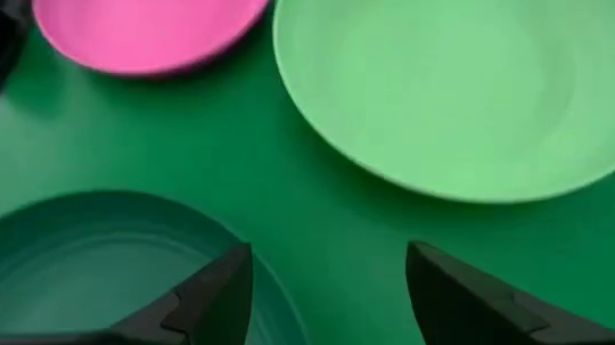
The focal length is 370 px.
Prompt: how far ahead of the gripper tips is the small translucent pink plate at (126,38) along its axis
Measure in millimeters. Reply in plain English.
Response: The fingertips would draw level with the small translucent pink plate at (126,38) after a forward move of 239 mm.

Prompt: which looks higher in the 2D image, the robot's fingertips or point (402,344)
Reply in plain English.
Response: The robot's fingertips are higher in the 2D image.

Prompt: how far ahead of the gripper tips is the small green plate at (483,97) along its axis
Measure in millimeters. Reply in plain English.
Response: The fingertips would draw level with the small green plate at (483,97) after a forward move of 157 mm.

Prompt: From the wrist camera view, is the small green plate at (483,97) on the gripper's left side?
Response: nope

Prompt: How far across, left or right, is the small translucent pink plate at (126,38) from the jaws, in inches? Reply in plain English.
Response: The horizontal offset in the image from the tool tip to the small translucent pink plate at (126,38) is 5.9 in to the left.

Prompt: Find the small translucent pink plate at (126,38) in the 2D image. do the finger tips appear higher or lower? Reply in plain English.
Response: In the 2D image, the finger tips appear lower than the small translucent pink plate at (126,38).

